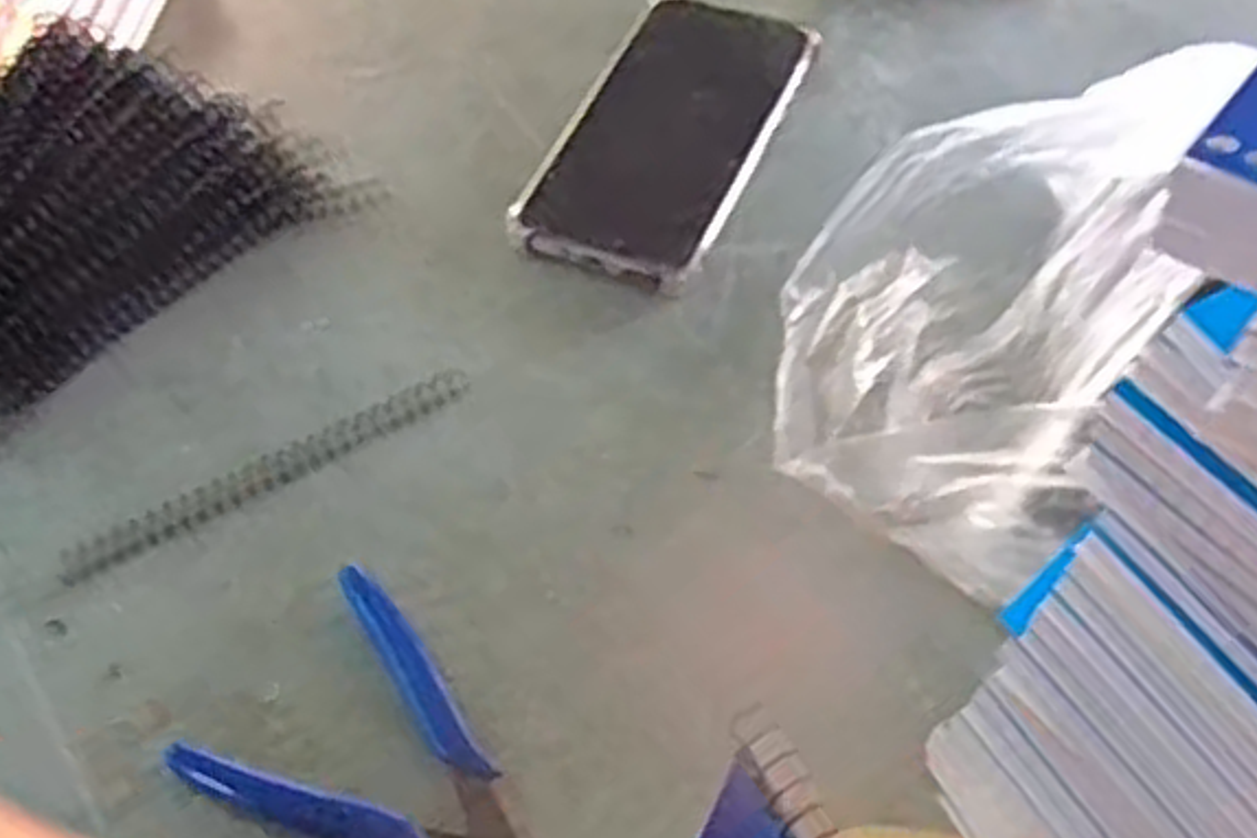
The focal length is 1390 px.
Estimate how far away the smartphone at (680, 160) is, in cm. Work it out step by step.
Edges: (757, 12), (583, 267)
Real span parallel to the image plane ≈ 13.1 cm
Span in the image = √((757 - 583)² + (267 - 12)²) = 309 px
Distance = focal length · real span / span in the image = 1390 · 13.1 / 309 = 58.9 cm
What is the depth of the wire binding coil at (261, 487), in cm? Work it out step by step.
Edges: (58, 575), (465, 382)
Real span parallel to the image plane ≈ 16.1 cm
Span in the image = √((465 - 58)² + (575 - 382)²) = 450 px
Distance = focal length · real span / span in the image = 1390 · 16.1 / 450 = 49.7 cm
